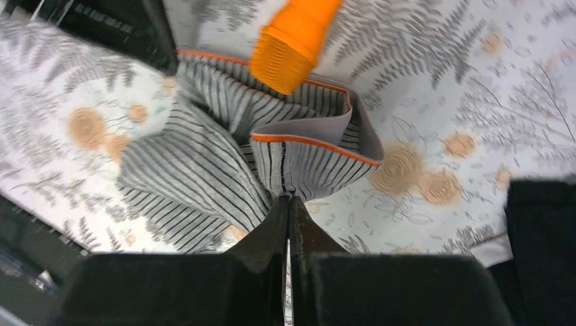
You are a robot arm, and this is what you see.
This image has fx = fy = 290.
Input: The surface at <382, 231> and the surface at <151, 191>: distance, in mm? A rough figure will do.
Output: 212 mm
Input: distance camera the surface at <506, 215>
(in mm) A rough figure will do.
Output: 242 mm
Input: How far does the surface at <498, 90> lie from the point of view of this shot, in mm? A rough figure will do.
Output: 230 mm
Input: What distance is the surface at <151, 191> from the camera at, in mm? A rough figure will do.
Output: 269 mm
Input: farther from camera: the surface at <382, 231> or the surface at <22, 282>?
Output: The surface at <22, 282>
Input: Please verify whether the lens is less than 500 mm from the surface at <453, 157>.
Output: Yep
